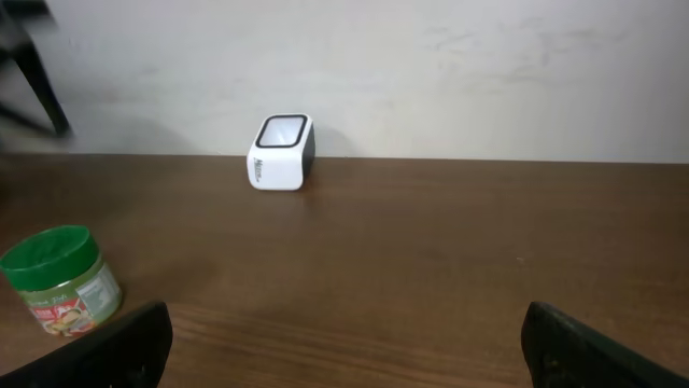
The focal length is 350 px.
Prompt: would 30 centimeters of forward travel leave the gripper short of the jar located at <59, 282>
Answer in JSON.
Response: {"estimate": false}

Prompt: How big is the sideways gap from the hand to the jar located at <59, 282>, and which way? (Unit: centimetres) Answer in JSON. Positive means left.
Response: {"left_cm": 24.1}

